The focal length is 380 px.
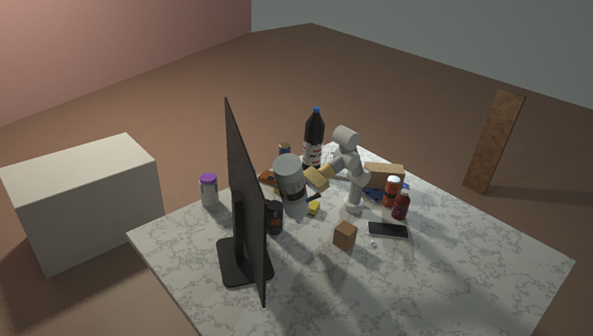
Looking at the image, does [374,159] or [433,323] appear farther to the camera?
[374,159]

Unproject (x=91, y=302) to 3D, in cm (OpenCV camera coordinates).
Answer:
(-106.3, 70.0, 195.9)

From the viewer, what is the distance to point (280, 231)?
140.1 cm

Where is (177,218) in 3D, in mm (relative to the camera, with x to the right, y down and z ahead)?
(-455, 192, 1448)

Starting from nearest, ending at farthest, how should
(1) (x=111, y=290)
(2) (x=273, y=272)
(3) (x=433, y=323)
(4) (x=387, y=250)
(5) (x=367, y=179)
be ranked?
(3) (x=433, y=323), (2) (x=273, y=272), (4) (x=387, y=250), (5) (x=367, y=179), (1) (x=111, y=290)

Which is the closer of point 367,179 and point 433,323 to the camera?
point 433,323

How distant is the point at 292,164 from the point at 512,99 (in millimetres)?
2100

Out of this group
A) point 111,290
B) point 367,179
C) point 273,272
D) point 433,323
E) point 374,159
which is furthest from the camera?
point 111,290

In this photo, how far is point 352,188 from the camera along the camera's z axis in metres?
1.494

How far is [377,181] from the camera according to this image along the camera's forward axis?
1.644m

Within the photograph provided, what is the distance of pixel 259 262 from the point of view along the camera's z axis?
954 mm

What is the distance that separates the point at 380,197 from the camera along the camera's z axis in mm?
1616

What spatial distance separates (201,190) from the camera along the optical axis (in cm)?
147.8

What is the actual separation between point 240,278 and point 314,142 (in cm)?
70.0

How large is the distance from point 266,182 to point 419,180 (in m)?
0.715

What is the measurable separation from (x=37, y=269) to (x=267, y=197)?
1.498m

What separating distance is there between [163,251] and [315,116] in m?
0.810

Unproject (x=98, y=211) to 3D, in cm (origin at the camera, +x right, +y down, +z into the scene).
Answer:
(-109.7, 23.9, 209.3)

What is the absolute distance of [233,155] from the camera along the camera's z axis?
47.15 inches

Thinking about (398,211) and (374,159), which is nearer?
(398,211)

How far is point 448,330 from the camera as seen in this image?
1.114 metres

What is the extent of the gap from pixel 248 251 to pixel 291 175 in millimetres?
266

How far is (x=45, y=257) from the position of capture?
1999 millimetres
